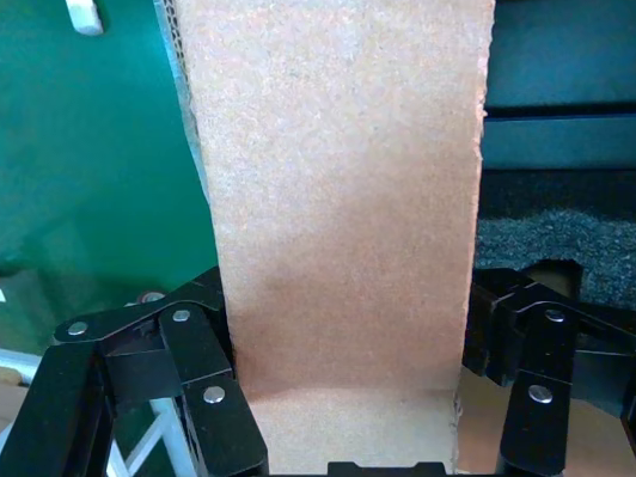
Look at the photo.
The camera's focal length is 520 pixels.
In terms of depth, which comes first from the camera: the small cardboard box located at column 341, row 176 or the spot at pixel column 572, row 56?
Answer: small cardboard box located at column 341, row 176
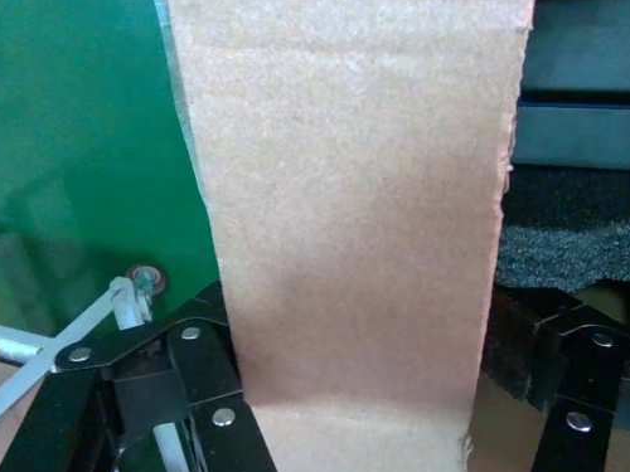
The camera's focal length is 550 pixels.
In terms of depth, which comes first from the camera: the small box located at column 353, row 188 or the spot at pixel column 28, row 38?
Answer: small box located at column 353, row 188
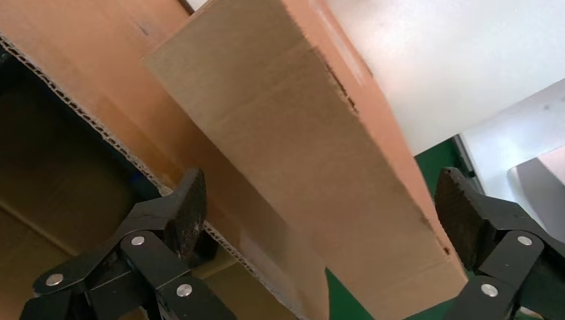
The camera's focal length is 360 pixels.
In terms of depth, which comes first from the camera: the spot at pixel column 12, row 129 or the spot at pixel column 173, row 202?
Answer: spot at pixel column 173, row 202
